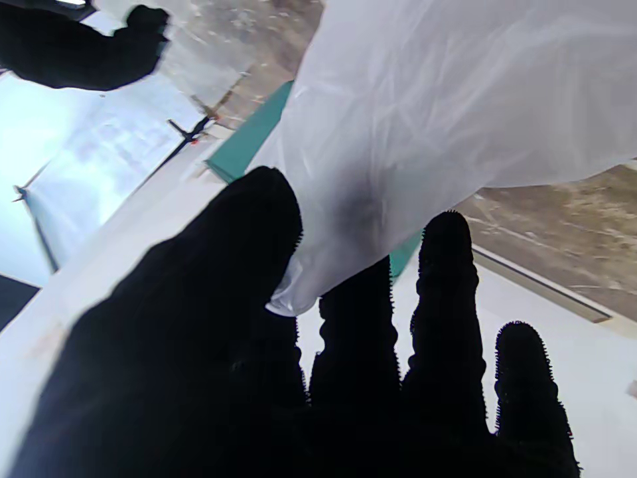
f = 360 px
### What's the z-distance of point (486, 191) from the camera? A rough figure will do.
357 millimetres

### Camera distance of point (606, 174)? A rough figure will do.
235 millimetres

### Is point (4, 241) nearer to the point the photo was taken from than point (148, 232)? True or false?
false

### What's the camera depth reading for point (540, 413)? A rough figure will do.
105 millimetres

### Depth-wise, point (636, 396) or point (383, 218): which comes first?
point (383, 218)

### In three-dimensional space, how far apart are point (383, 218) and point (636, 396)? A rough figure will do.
491 millimetres

